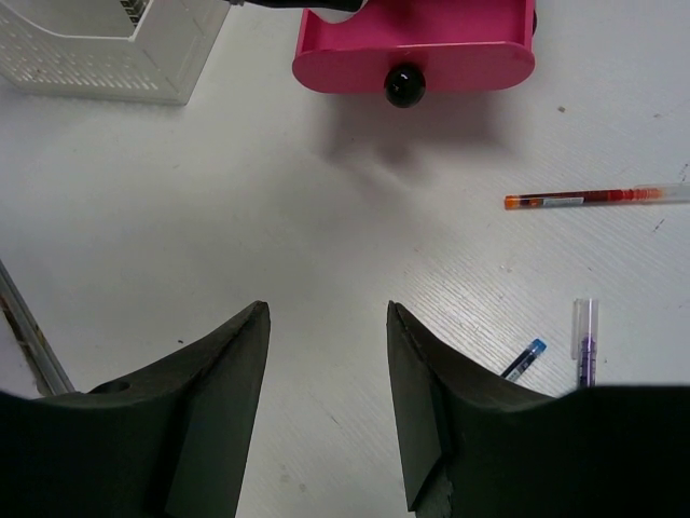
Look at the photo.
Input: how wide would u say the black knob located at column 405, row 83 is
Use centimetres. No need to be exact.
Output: 3cm
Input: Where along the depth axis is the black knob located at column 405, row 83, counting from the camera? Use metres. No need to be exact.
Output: 0.30m
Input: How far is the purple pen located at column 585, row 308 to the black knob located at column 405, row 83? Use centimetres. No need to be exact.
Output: 21cm
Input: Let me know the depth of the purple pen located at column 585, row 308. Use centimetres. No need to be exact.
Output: 31cm
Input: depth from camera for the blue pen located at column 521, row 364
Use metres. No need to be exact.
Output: 0.30m
